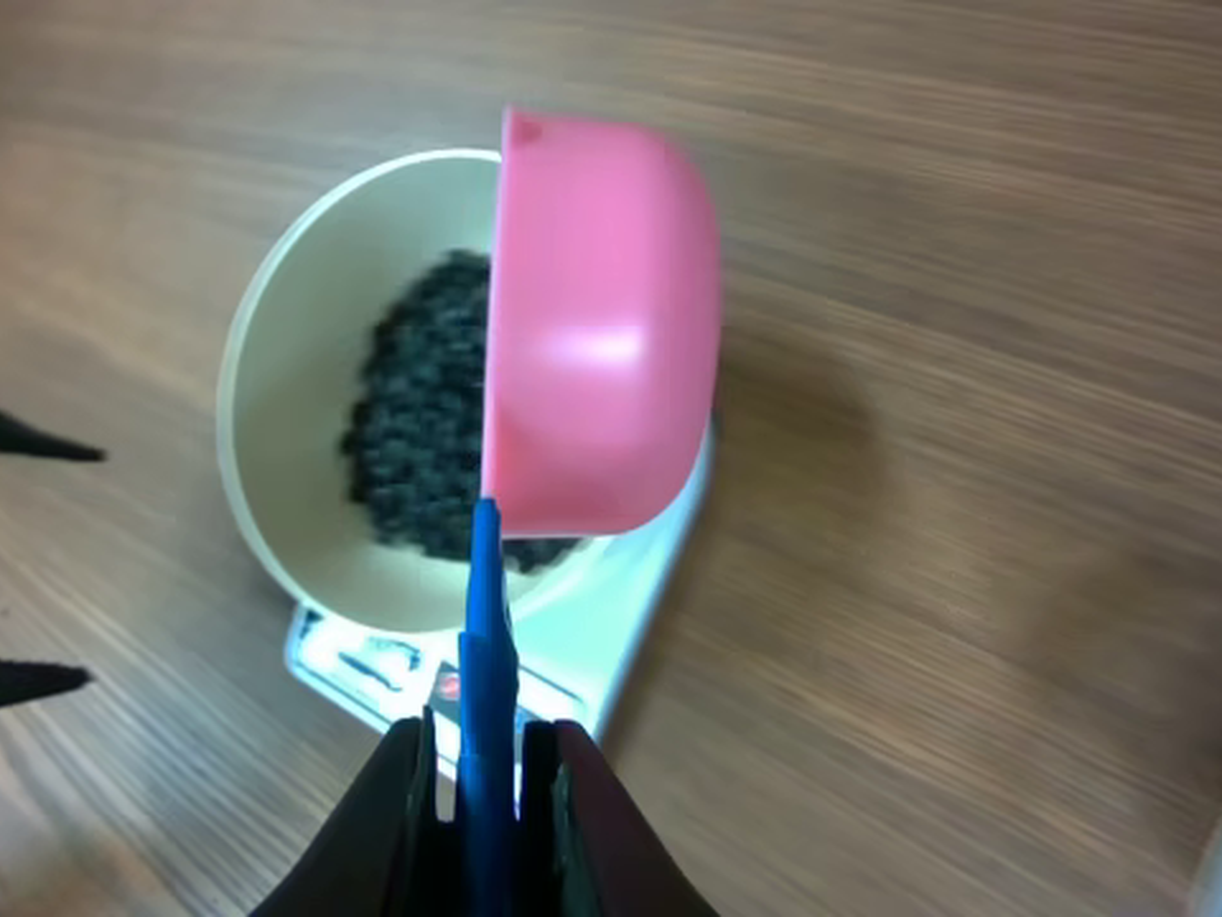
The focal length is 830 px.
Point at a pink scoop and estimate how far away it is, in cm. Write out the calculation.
Location: (607, 281)
Edges: (593, 532), (614, 123)
Size in pixels = √((614 - 593)² + (532 - 123)²) = 410 px
True size ≈ 7.6 cm
Distance = focal length · true size / size in pixels = 830 · 7.6 / 410 = 15.4 cm
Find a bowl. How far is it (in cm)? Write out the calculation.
Location: (408, 212)
Edges: (333, 612), (367, 170)
Size in pixels = √((367 - 333)² + (612 - 170)²) = 443 px
True size ≈ 16.1 cm
Distance = focal length · true size / size in pixels = 830 · 16.1 / 443 = 30.2 cm
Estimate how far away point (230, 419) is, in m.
0.32
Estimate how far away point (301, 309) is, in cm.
33.1
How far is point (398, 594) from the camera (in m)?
0.31
